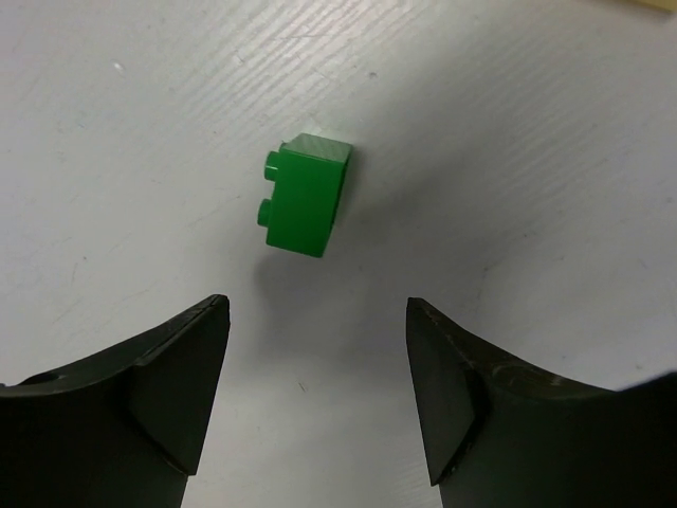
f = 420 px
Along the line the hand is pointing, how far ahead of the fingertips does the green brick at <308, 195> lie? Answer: About 0.012 m.
